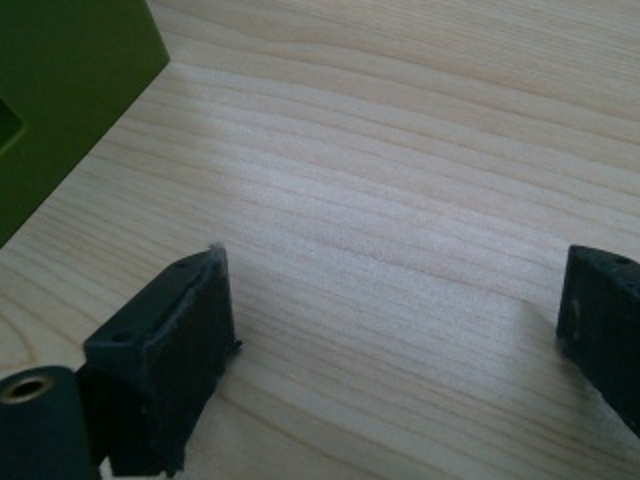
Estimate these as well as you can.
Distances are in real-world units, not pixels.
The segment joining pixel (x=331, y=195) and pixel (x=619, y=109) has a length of 5.0 in.
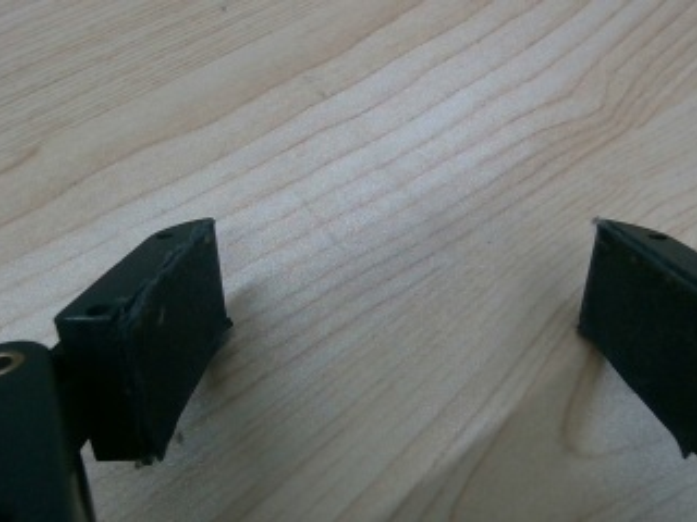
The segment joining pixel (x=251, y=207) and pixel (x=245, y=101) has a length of 1.4 in.
